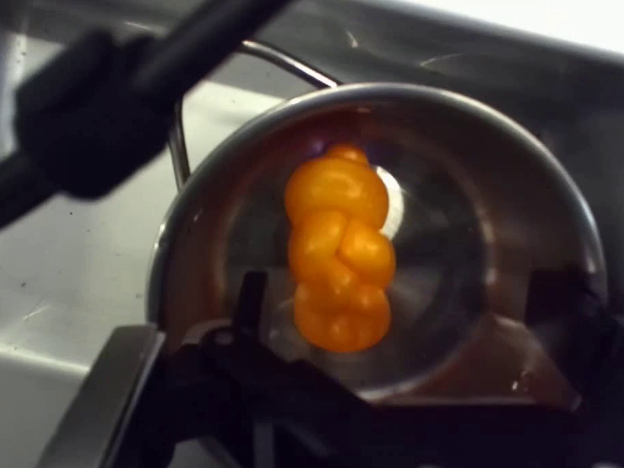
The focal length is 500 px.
* **the spot at x=337, y=146 camera distance:** 0.168 metres.
* **nearest to cam (the spot at x=560, y=379|the spot at x=331, y=411):** The spot at x=331, y=411.
* **camera-to-spot at x=29, y=364 distance:** 0.219 metres.
* **the spot at x=325, y=43 camera range:** 0.186 metres.
* **range delta the spot at x=582, y=239 minus the spot at x=245, y=400:** 0.033 metres.
* **spatial distance the spot at x=331, y=411 to the spot at x=325, y=43:** 0.144 metres.
* **direct distance the spot at x=337, y=146–the spot at x=560, y=379:** 0.098 metres.
